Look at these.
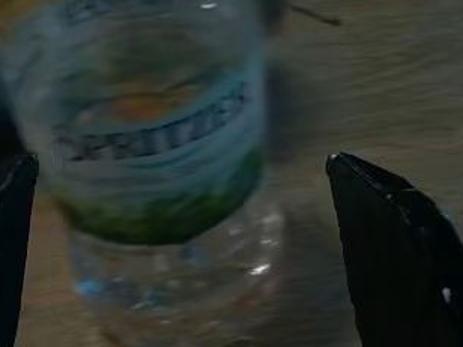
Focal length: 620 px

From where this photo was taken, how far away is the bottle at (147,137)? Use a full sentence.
The bottle at (147,137) is at a depth of 122mm.
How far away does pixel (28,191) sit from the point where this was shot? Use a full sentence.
Pixel (28,191) has a depth from the camera of 104mm.
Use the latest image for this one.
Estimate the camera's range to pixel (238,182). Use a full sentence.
Seen from the camera, pixel (238,182) lies at a depth of 143mm.
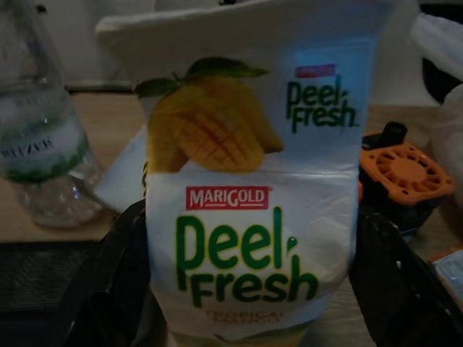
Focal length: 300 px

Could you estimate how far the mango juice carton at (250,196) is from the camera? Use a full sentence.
Seen from the camera, the mango juice carton at (250,196) lies at a depth of 79mm.
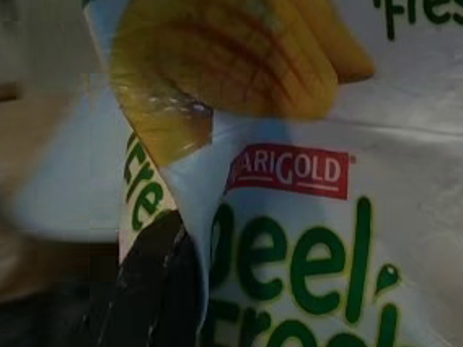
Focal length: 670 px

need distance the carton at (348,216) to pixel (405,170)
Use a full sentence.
From the carton at (348,216) to pixel (405,170) it is 10mm.
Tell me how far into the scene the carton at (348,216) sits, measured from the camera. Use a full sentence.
From the viewpoint of this photo, the carton at (348,216) is 93mm away.
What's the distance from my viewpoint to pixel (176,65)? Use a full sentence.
Seen from the camera, pixel (176,65) lies at a depth of 93mm.
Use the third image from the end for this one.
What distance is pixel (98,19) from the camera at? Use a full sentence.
Along the camera's viewing axis, pixel (98,19) is 108mm out.
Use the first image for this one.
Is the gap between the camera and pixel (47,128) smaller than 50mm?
No
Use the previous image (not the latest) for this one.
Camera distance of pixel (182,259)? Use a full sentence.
The camera is separated from pixel (182,259) by 79mm.
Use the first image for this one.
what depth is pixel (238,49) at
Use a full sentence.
Pixel (238,49) appears at a camera distance of 125mm.
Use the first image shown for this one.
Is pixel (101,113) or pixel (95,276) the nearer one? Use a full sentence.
Of pixel (101,113) and pixel (95,276), the lower depth value goes to pixel (101,113).
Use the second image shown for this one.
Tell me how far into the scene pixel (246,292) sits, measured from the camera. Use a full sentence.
Pixel (246,292) appears at a camera distance of 81mm.
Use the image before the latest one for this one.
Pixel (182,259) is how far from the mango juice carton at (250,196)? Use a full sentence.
The vector from the mango juice carton at (250,196) to pixel (182,259) has a length of 25mm.
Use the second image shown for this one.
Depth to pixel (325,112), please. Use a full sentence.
Relative to the camera, pixel (325,112) sits at a depth of 72mm.
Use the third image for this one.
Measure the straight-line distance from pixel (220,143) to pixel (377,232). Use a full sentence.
The distance of pixel (220,143) from pixel (377,232) is about 25mm.
